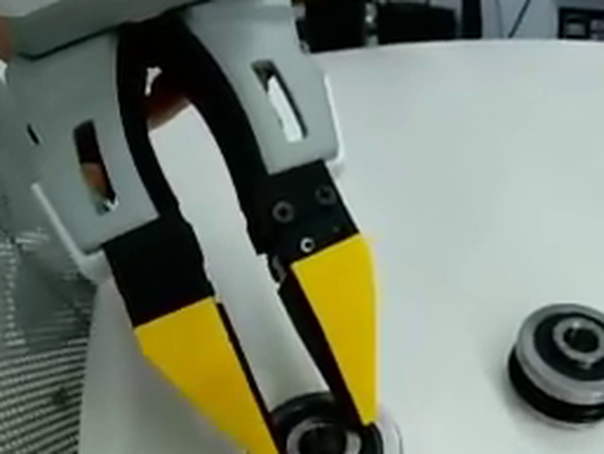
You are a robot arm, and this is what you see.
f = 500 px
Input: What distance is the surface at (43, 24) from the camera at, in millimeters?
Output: 98mm
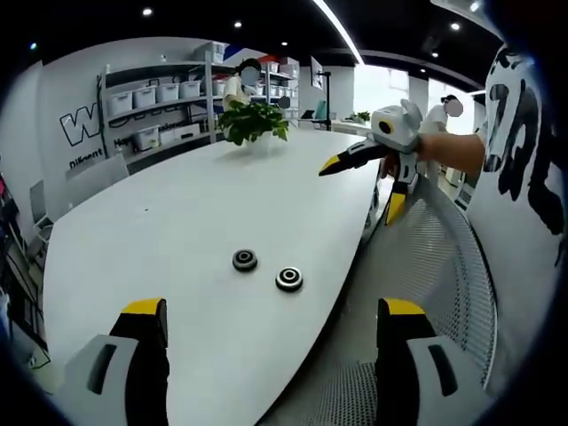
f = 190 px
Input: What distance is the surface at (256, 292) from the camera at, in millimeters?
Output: 282mm
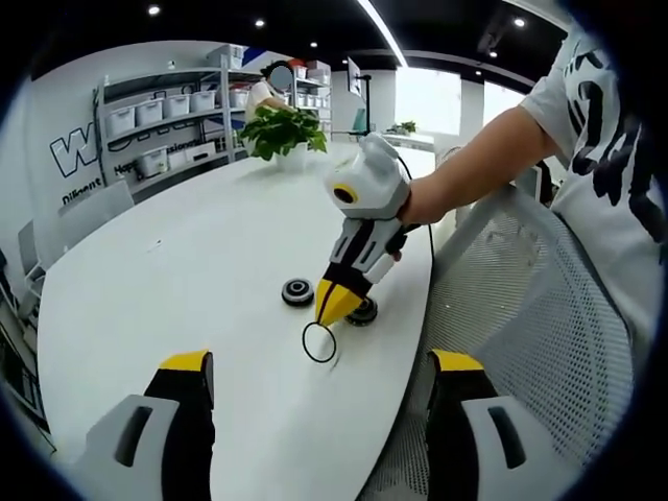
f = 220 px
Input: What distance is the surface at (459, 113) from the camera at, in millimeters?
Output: 3717mm
